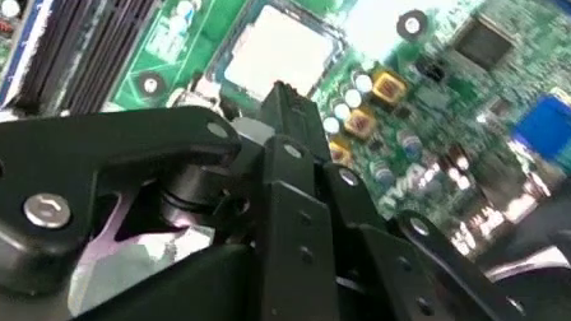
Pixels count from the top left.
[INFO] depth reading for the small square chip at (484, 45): 8 in
